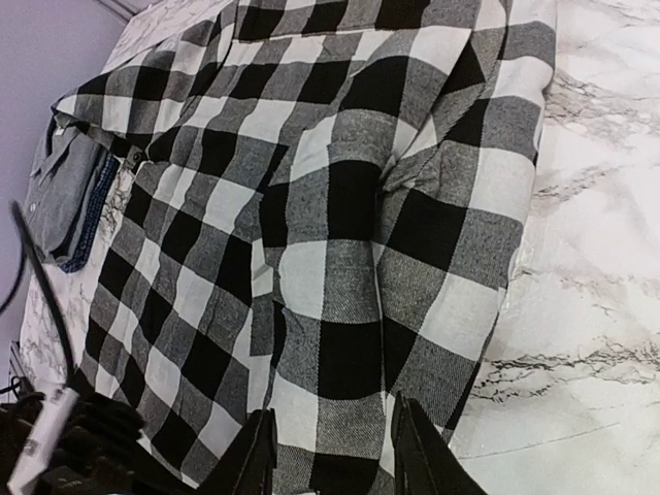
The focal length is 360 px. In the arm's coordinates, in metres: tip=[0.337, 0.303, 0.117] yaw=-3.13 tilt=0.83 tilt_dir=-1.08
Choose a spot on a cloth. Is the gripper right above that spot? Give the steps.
Cloth: pixel (317, 239)
Spot straight below the gripper: (404, 383)
Error right in the picture: about -0.035 m
Error up in the picture: about 0.075 m
Picture right, in the arm's axes = (cos(yaw), sin(yaw)) = (cos(-3.13), sin(-3.13)) = (-1.000, -0.012)
Picture up, in the arm's axes = (-sin(yaw), cos(yaw)) = (0.012, -1.000)
Move = error right * picture right + error up * picture up = -0.035 * (-1.000, -0.012) + 0.075 * (0.012, -1.000) = (0.036, -0.075) m
Target = tip + move = (0.337, 0.303) + (0.036, -0.075) = (0.373, 0.228) m
Distance to move = sqrt(0.036^2 + (-0.075)^2) = 0.083 m
Lined up (within 0.02 m)? 0.083 >= 0.02, so no
